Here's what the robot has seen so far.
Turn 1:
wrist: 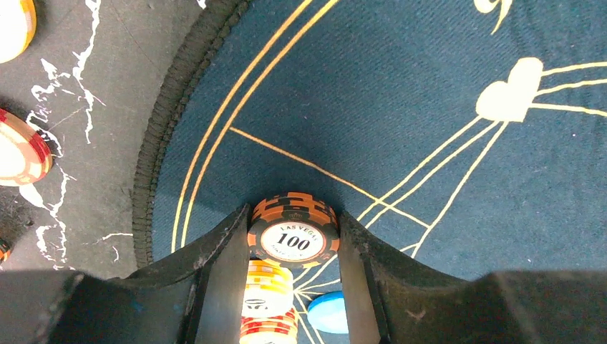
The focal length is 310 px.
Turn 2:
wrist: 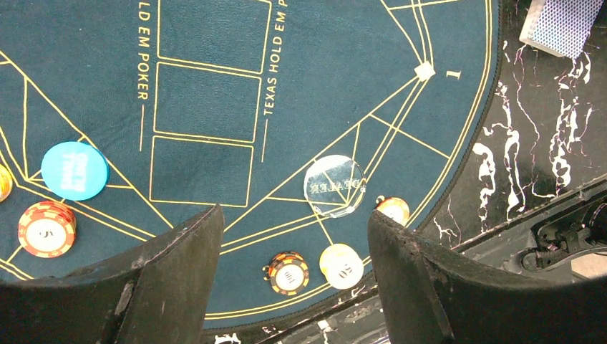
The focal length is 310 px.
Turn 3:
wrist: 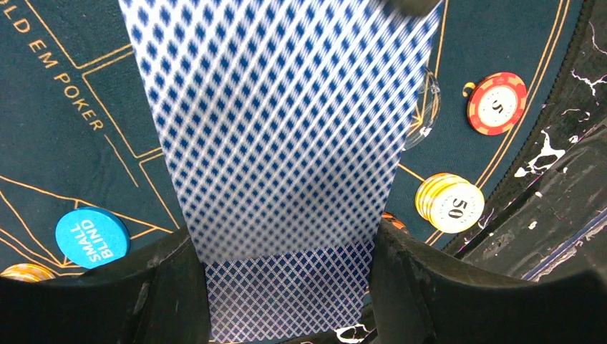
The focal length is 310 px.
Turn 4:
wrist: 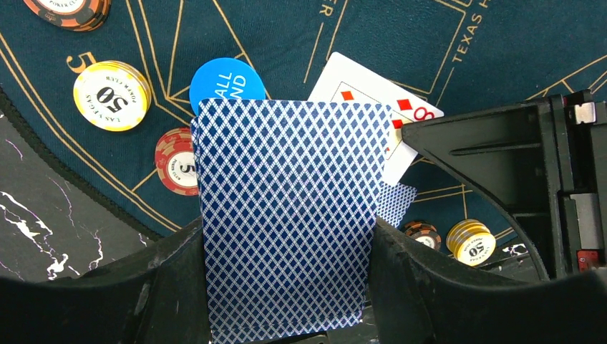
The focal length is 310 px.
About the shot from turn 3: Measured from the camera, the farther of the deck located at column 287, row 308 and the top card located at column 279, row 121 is the deck.
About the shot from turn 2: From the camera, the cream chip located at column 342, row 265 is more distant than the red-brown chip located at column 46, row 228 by 0.065 m.
